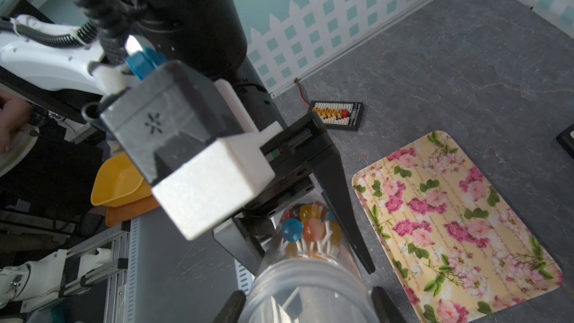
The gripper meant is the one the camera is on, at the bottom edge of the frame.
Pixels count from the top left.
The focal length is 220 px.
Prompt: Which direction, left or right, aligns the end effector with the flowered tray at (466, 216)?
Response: Right.

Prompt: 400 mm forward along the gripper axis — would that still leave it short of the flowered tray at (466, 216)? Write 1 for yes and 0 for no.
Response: 0

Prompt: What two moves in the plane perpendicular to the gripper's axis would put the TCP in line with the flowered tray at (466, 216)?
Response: Right: 293 mm and down: 131 mm.

